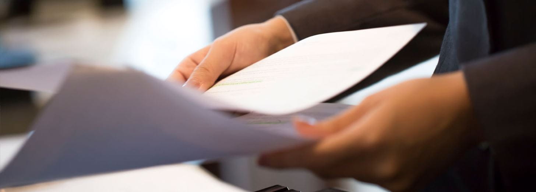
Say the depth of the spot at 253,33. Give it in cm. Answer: Around 117.1 centimeters.
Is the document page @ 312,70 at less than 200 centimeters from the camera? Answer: Yes.
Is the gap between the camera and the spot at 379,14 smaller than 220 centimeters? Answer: Yes.
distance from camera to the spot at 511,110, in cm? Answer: Around 66.1 centimeters.
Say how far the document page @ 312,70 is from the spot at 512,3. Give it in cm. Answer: Around 22.4 centimeters.
